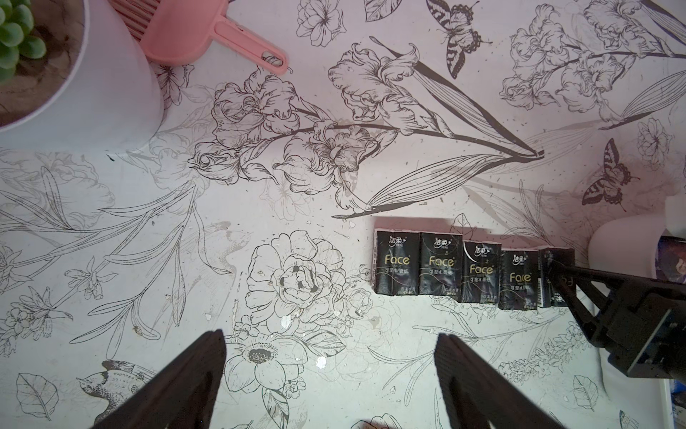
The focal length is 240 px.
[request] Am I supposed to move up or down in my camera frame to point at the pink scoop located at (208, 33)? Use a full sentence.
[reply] Pointing the TCP at the pink scoop located at (208, 33) means moving it in the image up.
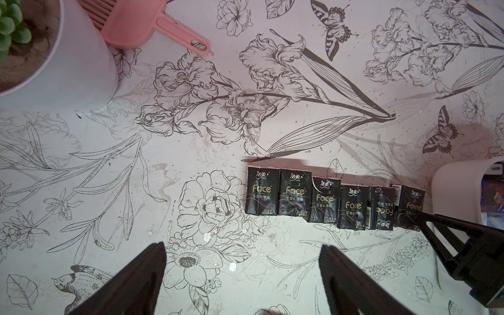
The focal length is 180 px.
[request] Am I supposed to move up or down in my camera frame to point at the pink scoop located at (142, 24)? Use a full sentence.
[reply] Pointing the TCP at the pink scoop located at (142, 24) means moving it in the image up.
